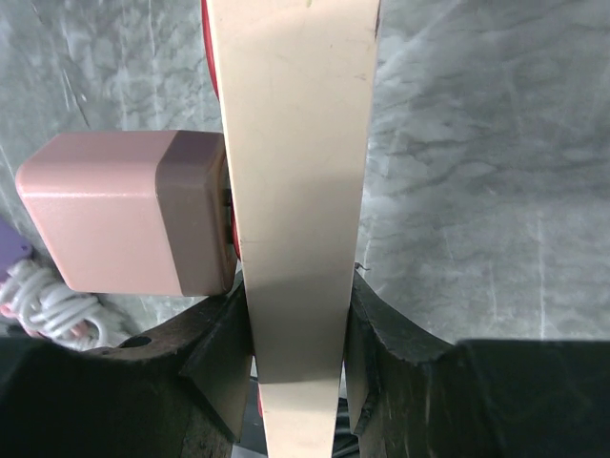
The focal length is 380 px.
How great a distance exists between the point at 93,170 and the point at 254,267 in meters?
0.04

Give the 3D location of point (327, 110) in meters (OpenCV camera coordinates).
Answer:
(0.003, -0.021, 0.068)

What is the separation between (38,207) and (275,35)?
6.6 cm

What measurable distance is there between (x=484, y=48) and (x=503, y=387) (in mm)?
155

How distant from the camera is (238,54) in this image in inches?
2.46

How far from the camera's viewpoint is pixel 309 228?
0.09m

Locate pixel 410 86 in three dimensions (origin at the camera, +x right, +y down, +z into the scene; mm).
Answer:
(44, -63, 168)

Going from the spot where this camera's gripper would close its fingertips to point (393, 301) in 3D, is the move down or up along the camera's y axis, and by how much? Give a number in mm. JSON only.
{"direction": "down", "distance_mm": 27}

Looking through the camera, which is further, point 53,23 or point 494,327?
point 53,23

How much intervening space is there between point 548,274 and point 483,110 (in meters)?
0.09

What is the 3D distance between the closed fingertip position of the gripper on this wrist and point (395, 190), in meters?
0.08

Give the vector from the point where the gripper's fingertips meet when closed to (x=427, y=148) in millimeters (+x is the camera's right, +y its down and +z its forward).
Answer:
(60, -56, 29)

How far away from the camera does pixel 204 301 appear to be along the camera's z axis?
0.342 feet

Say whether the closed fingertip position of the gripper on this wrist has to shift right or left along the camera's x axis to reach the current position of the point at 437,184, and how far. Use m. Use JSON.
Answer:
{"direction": "right", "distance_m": 0.067}

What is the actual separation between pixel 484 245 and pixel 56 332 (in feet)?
1.27

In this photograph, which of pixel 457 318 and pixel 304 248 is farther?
pixel 457 318

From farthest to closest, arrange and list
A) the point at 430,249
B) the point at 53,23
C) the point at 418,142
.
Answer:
the point at 53,23
the point at 430,249
the point at 418,142

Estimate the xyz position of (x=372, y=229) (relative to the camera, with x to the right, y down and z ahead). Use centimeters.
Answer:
(3.4, 0.1, 21.3)

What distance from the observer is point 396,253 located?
214 mm

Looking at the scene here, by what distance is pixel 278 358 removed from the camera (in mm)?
118

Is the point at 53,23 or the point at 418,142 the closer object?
the point at 418,142

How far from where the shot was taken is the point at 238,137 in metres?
0.07

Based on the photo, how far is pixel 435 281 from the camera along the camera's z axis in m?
0.21

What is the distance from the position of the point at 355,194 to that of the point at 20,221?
43.3 centimetres

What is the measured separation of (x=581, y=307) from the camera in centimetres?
18.5

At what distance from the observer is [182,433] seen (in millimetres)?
69

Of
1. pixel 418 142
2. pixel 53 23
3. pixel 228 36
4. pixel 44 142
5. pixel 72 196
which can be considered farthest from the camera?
pixel 44 142
